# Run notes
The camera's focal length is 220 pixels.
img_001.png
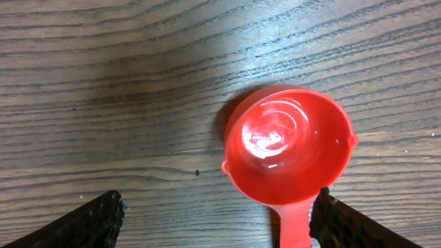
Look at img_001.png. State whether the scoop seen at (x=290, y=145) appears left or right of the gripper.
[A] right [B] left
A
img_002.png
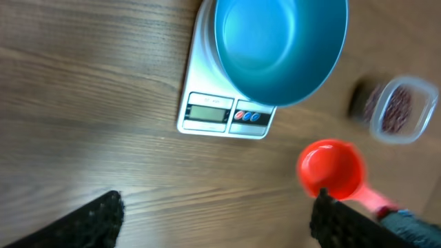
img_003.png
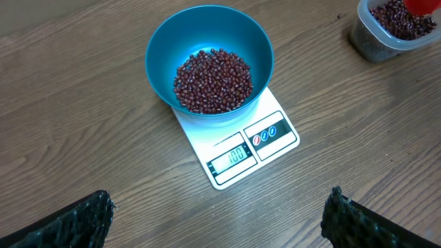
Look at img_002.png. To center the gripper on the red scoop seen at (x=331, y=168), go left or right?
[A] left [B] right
B
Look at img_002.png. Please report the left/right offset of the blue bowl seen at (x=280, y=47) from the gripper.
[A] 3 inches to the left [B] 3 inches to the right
B
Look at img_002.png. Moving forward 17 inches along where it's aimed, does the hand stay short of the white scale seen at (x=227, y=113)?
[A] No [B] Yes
A
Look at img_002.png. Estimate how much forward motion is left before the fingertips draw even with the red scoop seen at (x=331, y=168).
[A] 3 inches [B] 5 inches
B
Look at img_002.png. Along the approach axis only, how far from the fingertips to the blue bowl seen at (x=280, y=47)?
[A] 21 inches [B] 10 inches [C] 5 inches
B
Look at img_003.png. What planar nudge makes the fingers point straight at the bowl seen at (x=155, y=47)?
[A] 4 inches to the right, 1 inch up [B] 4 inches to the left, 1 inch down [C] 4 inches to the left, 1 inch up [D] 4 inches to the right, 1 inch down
C
